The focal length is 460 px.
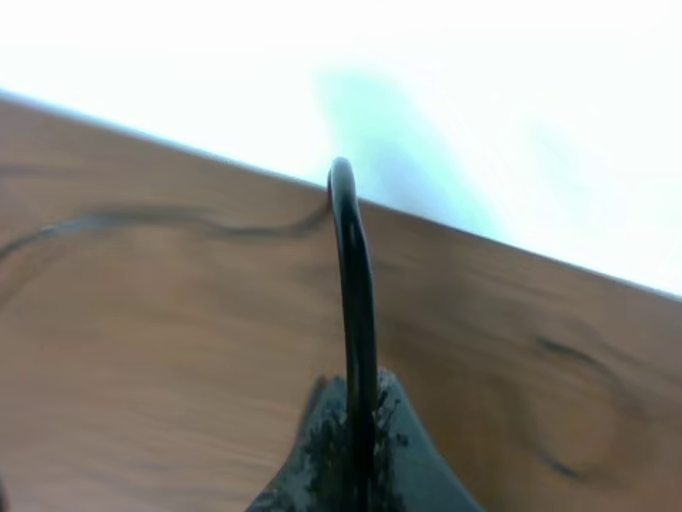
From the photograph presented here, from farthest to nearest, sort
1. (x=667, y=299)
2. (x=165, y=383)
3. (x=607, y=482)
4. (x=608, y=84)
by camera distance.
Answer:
(x=667, y=299) → (x=607, y=482) → (x=165, y=383) → (x=608, y=84)

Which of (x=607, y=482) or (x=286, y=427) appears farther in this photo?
(x=607, y=482)

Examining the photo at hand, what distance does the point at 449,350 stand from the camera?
0.441 m

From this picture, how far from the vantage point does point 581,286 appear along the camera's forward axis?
0.509 meters

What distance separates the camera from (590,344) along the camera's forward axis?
18.83 inches

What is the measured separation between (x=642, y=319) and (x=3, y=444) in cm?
61.1

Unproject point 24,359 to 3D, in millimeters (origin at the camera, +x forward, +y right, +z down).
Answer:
(359, -245, 80)

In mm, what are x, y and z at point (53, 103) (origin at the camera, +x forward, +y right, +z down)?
(463, -289, -153)

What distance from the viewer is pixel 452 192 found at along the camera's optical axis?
0.447m

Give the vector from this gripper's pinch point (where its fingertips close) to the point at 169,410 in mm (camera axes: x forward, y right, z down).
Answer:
(271, -137, 87)

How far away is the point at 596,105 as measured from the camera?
333mm

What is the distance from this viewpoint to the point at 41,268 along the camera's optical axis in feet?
1.286

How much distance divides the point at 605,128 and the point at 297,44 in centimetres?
24.4

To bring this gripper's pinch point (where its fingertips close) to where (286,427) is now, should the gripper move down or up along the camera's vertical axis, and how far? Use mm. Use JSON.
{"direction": "down", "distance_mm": 106}

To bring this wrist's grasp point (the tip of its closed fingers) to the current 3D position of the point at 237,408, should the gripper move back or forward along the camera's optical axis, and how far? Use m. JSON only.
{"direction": "forward", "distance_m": 0.283}

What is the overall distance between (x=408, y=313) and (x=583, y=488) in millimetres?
221

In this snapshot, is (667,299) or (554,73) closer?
(554,73)

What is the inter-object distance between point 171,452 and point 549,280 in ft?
1.339

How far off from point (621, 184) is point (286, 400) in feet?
1.121

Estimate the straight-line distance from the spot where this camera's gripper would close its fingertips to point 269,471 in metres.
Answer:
0.305

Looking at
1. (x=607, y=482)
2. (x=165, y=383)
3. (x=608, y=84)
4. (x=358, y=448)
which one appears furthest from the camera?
(x=607, y=482)

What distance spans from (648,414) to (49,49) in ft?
2.184

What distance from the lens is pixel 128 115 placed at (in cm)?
45.7

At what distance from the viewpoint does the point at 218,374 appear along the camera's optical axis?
0.386 m

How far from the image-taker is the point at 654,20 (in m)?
0.276

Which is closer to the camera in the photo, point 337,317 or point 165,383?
point 165,383

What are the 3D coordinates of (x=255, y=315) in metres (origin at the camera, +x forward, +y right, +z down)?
(0.415, -0.077, 0.053)
